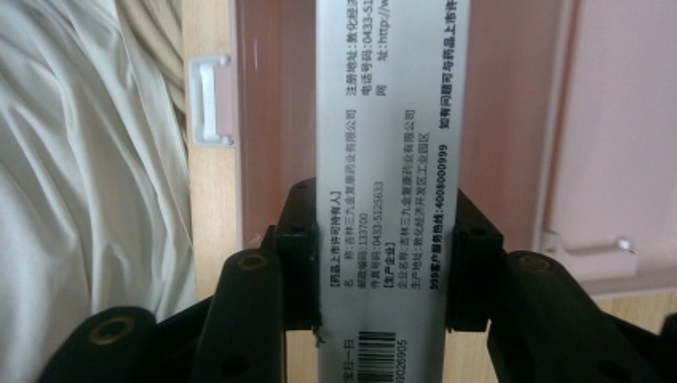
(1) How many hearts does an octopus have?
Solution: An octopus has three hearts.
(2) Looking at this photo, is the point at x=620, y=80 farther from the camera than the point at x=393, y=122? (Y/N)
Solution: Y
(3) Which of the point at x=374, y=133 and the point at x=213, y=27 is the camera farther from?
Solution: point at x=213, y=27
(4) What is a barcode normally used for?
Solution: Scanning to identify a product
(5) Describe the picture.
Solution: A black gripper holds a pale printed carton with Chinese text and a barcode above an open pink plastic box on a light wooden surface, with white fabric at the left.
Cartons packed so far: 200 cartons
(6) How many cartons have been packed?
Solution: 200 cartons
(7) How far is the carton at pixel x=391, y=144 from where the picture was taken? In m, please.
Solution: 0.074
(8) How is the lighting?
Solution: Fairly dim and uneven
